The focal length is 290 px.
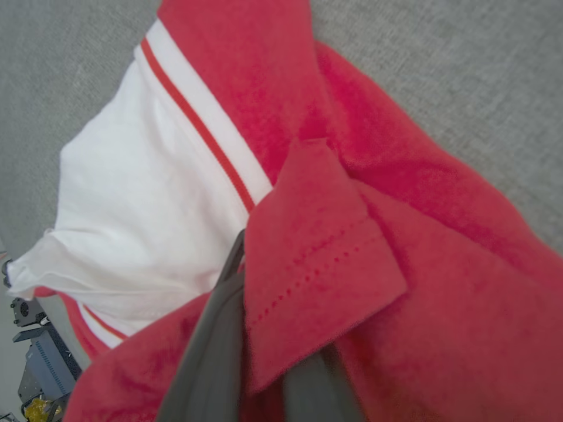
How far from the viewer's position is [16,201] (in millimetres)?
168

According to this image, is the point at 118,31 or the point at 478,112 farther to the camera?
the point at 118,31

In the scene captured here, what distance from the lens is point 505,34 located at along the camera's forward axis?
8.7 centimetres

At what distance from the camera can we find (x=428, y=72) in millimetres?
92

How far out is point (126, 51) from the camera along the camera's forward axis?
127 millimetres

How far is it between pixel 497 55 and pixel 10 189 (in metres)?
0.258

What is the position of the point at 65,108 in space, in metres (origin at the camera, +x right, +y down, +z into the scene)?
(-0.117, -0.056, 0.143)

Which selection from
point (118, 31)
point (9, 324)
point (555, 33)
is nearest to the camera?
point (555, 33)

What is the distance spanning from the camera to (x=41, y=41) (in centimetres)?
14.9

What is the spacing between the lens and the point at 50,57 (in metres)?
0.146

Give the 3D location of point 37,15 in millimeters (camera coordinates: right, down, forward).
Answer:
(-145, -117, 149)

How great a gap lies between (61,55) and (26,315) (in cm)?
46.8

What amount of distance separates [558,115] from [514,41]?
25mm

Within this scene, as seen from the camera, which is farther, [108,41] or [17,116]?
[17,116]

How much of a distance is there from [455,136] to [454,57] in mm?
24

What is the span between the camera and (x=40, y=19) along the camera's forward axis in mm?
148

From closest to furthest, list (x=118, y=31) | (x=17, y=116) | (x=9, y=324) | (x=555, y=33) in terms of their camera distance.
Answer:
(x=555, y=33)
(x=118, y=31)
(x=17, y=116)
(x=9, y=324)

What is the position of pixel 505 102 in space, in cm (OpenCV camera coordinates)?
(6.4, -3.1, 8.7)

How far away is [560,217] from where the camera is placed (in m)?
0.084

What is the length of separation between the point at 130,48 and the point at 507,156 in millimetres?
153

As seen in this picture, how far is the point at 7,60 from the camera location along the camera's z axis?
6.37 inches

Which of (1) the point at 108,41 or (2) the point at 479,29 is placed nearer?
(2) the point at 479,29

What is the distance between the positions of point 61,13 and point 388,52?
0.568 ft
